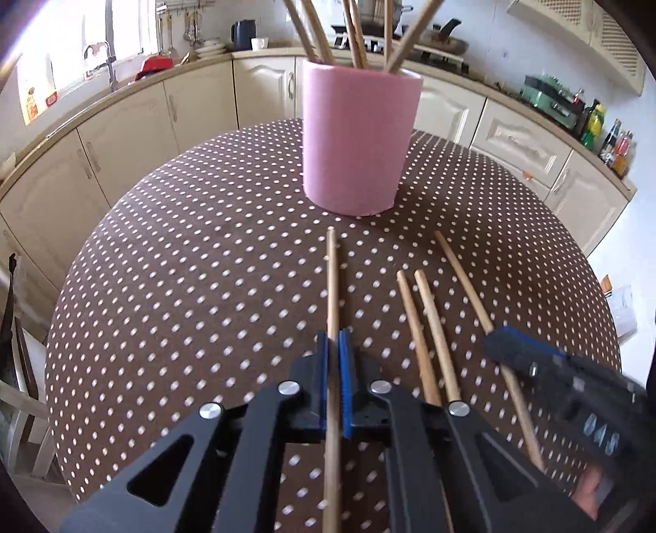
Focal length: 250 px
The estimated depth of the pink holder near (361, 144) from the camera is 0.140 metres.
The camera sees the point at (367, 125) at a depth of 0.129 metres.
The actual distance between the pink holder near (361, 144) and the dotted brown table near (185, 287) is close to 0.142 metres.
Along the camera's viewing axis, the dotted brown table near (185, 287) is 0.142 metres out.
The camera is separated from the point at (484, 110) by 0.646 metres.
